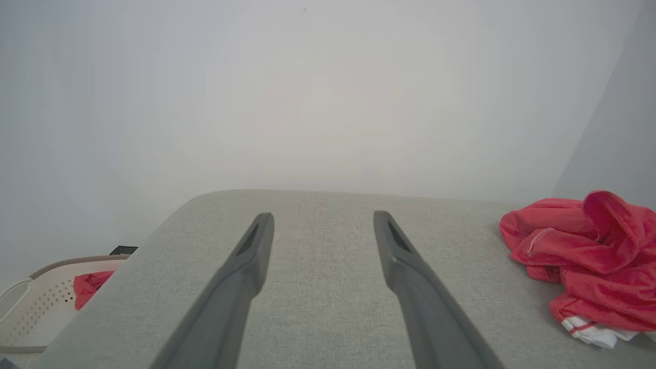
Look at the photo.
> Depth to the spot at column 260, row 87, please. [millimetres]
about 581 millimetres
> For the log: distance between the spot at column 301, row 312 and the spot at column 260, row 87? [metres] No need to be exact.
about 0.49 metres
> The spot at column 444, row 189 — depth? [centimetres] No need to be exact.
about 72 centimetres
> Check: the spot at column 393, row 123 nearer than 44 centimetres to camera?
nope
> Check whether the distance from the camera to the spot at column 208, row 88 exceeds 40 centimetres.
yep
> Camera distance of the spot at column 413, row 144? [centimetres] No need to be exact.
about 66 centimetres
